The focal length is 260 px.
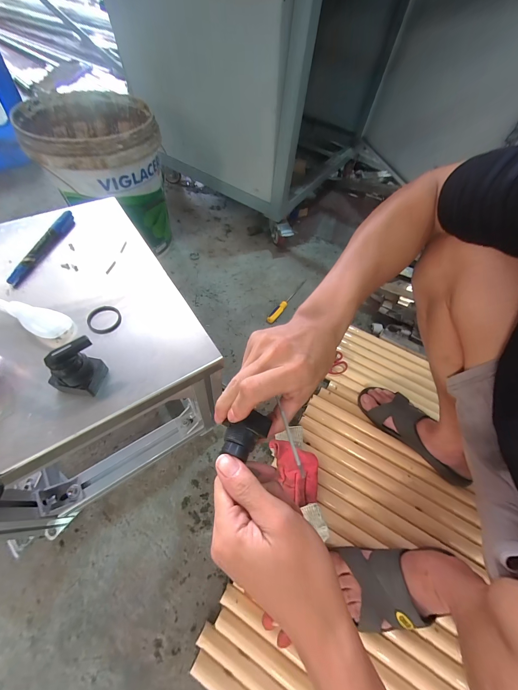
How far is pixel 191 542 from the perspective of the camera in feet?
1.56

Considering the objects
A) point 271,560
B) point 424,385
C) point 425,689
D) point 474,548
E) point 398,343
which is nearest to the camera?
point 271,560

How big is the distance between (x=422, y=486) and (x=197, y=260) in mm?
850

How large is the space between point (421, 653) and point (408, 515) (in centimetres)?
18.2

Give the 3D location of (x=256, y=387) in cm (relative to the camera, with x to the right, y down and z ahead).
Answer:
(-0.2, 3.1, 19.0)

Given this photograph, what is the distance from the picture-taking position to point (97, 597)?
16.85 inches

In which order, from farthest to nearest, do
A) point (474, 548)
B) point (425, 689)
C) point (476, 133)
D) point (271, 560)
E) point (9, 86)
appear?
point (476, 133) → point (9, 86) → point (474, 548) → point (425, 689) → point (271, 560)

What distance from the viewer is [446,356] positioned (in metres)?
0.37

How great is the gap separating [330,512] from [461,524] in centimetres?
25.2

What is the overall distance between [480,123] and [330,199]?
27.02 inches

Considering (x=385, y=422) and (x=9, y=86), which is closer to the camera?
(x=385, y=422)

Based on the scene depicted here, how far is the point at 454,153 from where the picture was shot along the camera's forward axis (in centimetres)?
116.8

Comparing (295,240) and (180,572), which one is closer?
(180,572)

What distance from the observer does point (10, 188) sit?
3.626 feet

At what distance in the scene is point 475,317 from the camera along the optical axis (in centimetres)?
31.5

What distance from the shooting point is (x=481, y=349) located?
1.061 ft

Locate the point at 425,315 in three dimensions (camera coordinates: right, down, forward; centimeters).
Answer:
(23.8, -4.4, 37.4)

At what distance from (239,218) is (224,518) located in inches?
40.62

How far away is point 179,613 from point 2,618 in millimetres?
279

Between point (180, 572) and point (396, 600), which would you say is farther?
point (180, 572)

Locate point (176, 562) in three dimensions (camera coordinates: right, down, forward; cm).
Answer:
(-14.7, 38.5, 45.8)

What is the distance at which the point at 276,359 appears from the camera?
205mm

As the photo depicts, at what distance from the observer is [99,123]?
70.7 cm
